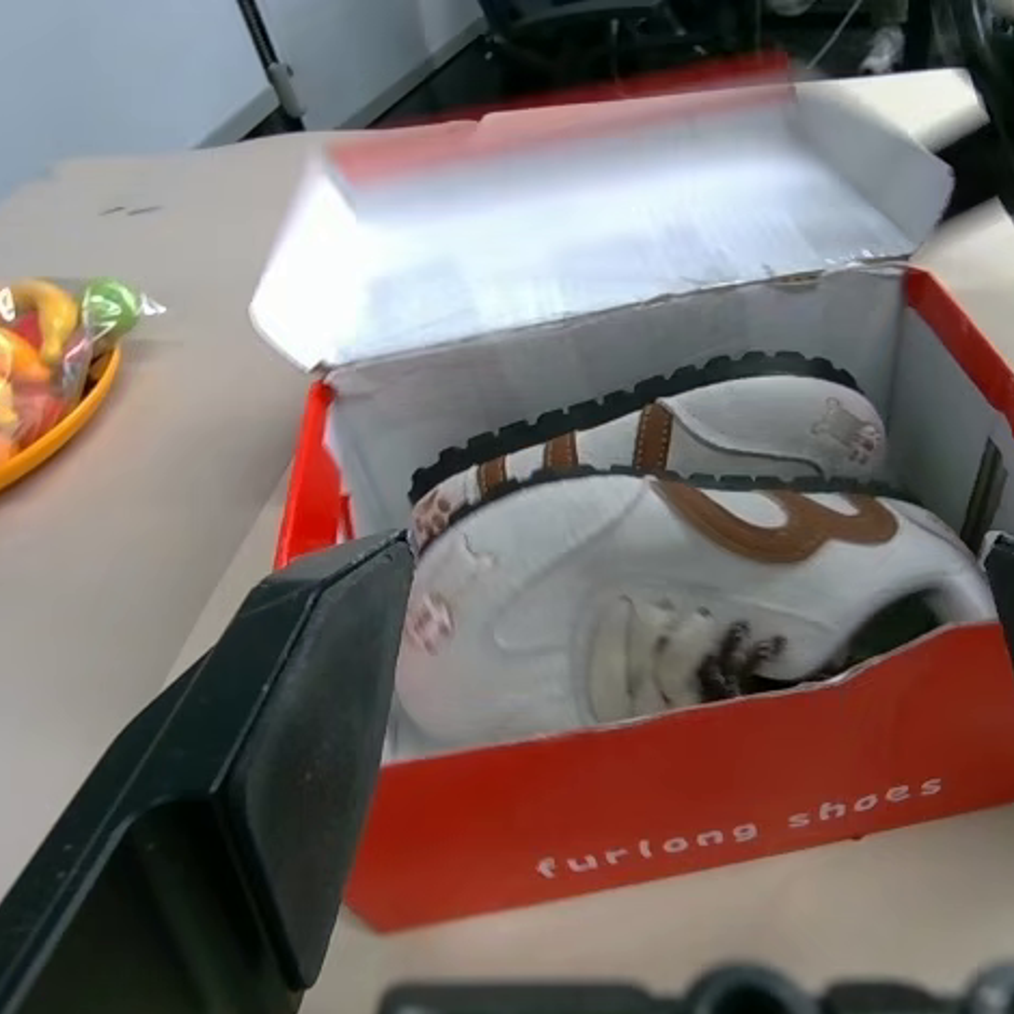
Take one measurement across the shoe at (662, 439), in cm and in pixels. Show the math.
True size ~ 12.0 cm
Opposite edges: (414, 478), (875, 407)
Size in the image = sqrt((875 - 414)**2 + (478 - 407)**2) = 466 px
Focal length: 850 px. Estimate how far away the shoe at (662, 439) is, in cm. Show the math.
Depth = focal length * true size / size in the image = 850 * 12.0 / 466 = 21.9 cm
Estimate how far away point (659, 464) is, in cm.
21.3
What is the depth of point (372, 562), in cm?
8.9
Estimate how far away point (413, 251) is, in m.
0.274
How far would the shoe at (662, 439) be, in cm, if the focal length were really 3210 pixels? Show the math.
Depth = focal length * true size / size in the image = 3210 * 12.0 / 466 = 82.7 cm
